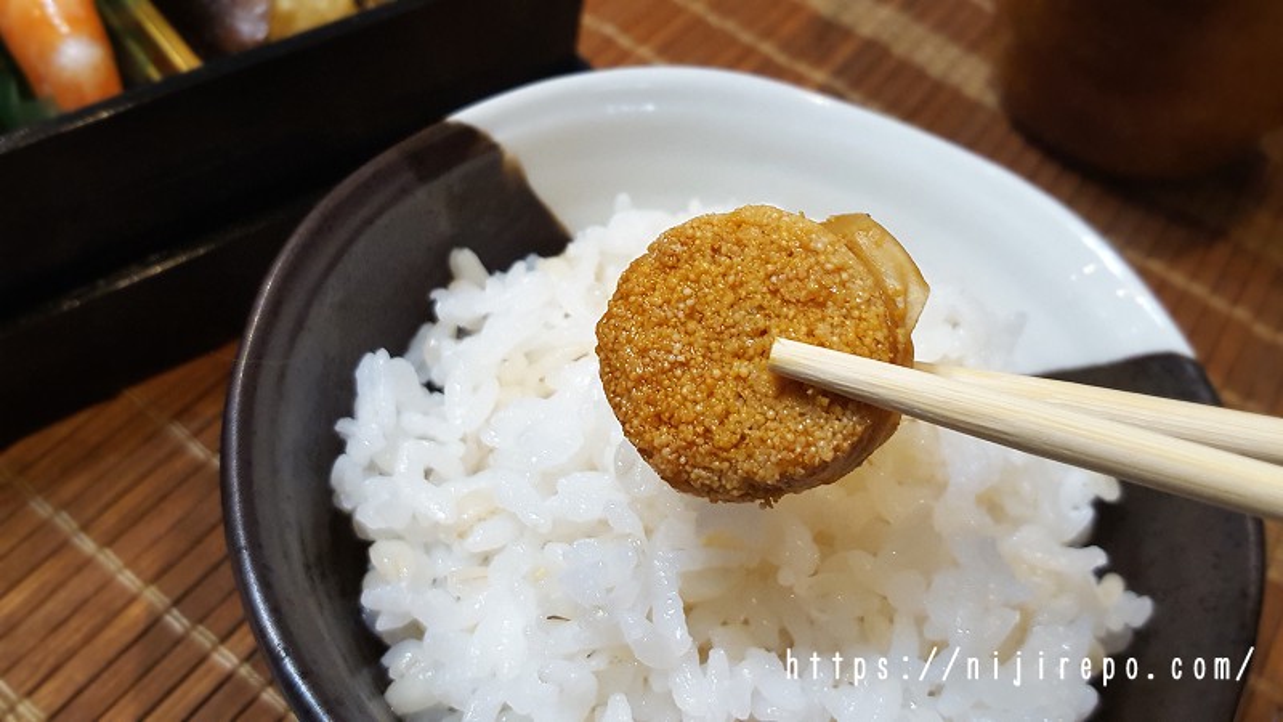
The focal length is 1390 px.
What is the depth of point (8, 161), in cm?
17.4
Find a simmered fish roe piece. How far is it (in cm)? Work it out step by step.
Location: (728, 340)
Edges: (632, 440), (895, 244)
Apparent size = sqrt((895 - 632)^2 + (440 - 244)^2) = 328 px
True size ≈ 3.4 cm
Distance = focal length * true size / apparent size = 1390 * 3.4 / 328 = 14.4 cm
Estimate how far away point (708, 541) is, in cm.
16.0
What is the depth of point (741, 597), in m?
0.163
